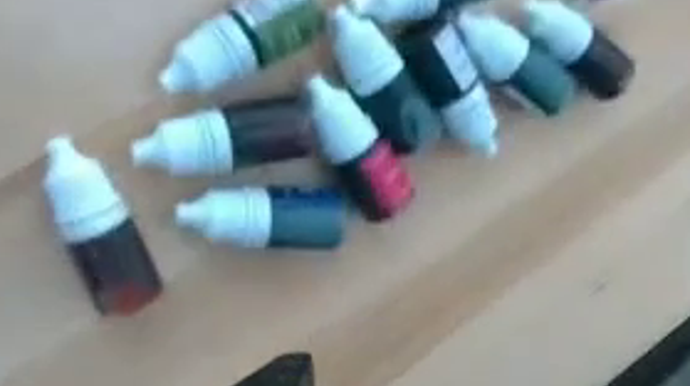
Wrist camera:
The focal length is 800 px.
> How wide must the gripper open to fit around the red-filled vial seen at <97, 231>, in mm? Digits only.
17
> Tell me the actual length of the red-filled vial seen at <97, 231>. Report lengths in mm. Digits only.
49
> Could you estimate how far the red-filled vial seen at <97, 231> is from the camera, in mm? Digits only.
207
